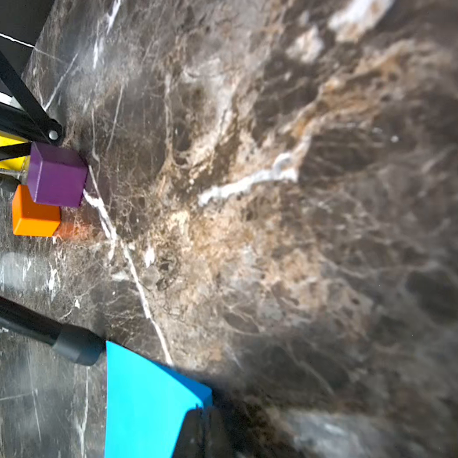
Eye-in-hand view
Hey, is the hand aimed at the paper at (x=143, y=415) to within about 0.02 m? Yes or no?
No
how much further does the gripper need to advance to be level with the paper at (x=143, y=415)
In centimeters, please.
Approximately 2.5 cm
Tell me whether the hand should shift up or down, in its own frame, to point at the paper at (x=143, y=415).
Down
